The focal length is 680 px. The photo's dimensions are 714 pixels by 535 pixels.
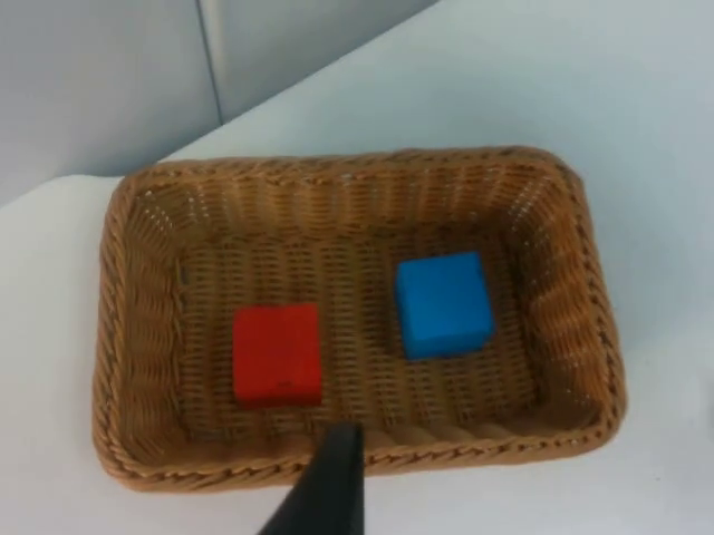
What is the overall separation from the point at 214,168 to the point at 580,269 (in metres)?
0.232

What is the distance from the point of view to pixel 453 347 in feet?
1.400

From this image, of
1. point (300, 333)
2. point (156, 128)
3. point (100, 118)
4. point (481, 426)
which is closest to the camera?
point (300, 333)

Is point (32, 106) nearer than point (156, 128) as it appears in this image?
Yes

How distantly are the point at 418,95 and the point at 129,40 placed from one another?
214 millimetres

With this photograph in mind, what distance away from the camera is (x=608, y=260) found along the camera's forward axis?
1.612ft

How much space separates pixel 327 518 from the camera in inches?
3.13

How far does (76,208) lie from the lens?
18.87 inches

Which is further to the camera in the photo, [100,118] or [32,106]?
[100,118]

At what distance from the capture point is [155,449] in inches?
15.19

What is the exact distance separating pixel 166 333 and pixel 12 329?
0.103m

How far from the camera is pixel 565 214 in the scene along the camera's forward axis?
1.413 ft

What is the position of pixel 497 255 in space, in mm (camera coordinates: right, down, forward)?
(94, -17, 475)

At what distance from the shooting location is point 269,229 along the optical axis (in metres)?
0.462

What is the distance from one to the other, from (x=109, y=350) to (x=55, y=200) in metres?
0.158

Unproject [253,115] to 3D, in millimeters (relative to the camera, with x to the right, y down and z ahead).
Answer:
(-81, -124, 515)

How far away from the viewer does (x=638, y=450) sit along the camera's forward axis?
1.455ft

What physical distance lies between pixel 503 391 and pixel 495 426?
31 millimetres

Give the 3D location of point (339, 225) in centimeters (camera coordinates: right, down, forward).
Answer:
(-1.5, -3.7, 46.5)

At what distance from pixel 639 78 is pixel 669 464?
30.1cm

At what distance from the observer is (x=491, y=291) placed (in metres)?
0.465

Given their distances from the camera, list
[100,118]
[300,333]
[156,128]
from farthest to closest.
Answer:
[156,128]
[100,118]
[300,333]

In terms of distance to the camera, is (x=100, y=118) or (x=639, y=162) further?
(x=639, y=162)
